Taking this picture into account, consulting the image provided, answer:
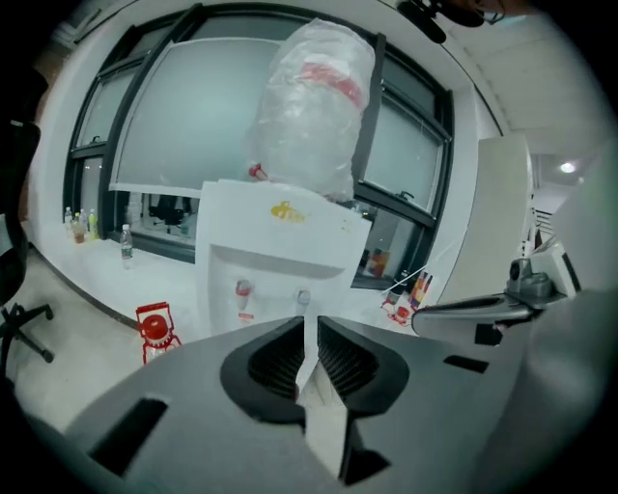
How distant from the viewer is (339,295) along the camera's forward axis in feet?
0.939

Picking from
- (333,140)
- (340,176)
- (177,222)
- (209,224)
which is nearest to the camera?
(209,224)

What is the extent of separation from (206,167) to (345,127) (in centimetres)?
79.4

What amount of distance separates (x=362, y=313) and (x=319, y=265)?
2.088ft

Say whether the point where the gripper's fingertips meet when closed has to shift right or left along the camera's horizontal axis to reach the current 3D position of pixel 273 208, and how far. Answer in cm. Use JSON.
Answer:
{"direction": "left", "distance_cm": 6.1}

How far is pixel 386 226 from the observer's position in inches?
49.54

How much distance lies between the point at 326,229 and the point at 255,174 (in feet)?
0.623

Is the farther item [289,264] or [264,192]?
[289,264]

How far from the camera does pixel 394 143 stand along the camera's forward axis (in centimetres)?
82.4

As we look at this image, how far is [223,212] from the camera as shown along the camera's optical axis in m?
0.196

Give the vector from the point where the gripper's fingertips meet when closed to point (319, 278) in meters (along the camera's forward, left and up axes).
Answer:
(0.178, -0.011, -0.011)

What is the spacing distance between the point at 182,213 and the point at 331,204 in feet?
3.450

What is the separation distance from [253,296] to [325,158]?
0.319m

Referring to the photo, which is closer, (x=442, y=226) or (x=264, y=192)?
(x=264, y=192)

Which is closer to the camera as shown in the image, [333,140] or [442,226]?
[333,140]

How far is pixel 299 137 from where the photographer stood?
23.1 centimetres

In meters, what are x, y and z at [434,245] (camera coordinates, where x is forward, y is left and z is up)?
(1.017, -1.054, 0.007)

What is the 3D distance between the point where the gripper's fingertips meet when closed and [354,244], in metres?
0.169

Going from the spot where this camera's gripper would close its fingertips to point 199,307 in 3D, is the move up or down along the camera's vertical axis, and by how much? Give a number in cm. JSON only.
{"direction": "down", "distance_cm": 6.5}

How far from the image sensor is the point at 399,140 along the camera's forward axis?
0.823 meters

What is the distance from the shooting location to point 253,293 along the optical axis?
27.6 cm

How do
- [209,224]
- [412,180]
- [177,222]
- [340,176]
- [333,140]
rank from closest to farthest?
[209,224], [333,140], [340,176], [177,222], [412,180]

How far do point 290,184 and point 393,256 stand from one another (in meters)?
1.415

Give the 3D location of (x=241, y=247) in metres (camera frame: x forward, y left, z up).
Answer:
(0.214, 0.105, -0.002)

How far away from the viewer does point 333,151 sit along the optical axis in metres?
0.270

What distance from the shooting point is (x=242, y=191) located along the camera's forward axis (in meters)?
0.194

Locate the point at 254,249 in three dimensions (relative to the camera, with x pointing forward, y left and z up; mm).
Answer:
(218, 85, -5)
